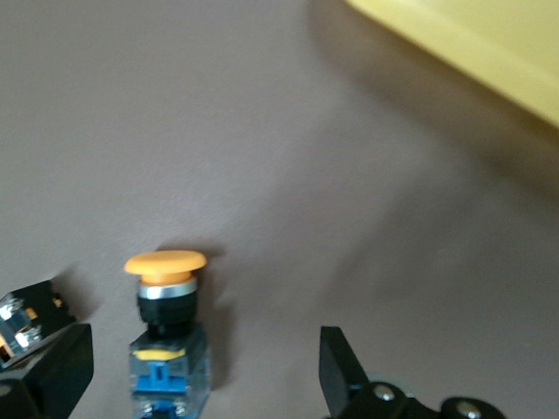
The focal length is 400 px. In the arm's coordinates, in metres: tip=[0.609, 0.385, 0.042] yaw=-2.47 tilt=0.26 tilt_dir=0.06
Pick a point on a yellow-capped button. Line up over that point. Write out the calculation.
Yellow-capped button: at (159, 268)
Where the gripper would land: (234, 308)
Gap right in the image ≈ -0.026 m
Gap up in the image ≈ 0.026 m
Image right, in the arm's axes = (cos(yaw), sin(yaw)) = (cos(-2.47), sin(-2.47)) = (-0.783, -0.622)
Image up, in the arm's axes = (-sin(yaw), cos(yaw)) = (0.622, -0.783)
Move = gap right * image right + gap up * image up = -0.026 * (-0.783, -0.622) + 0.026 * (0.622, -0.783) = (0.037, -0.004) m
Target = tip + move = (0.609, 0.385) + (0.037, -0.004) = (0.646, 0.381) m
Distance to move = sqrt(0.037^2 + (-0.004)^2) = 0.037 m
Lined up before the move (within 0.02 m)? 0.037 >= 0.02, so no
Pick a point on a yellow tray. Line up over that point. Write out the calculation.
Yellow tray: at (480, 6)
Where the gripper would land: (234, 308)
Gap right in the image ≈ 0.123 m
Gap up in the image ≈ 0.148 m
Image right, in the arm's axes = (cos(yaw), sin(yaw)) = (cos(-2.47), sin(-2.47)) = (-0.783, -0.622)
Image up, in the arm's axes = (-sin(yaw), cos(yaw)) = (0.622, -0.783)
Move = gap right * image right + gap up * image up = 0.123 * (-0.783, -0.622) + 0.148 * (0.622, -0.783) = (-0.004, -0.192) m
Target = tip + move = (0.609, 0.385) + (-0.004, -0.192) = (0.605, 0.193) m
Distance to move = sqrt((-0.004)^2 + (-0.192)^2) = 0.192 m
Lined up before the move (within 0.02 m)? 0.192 >= 0.02, so no
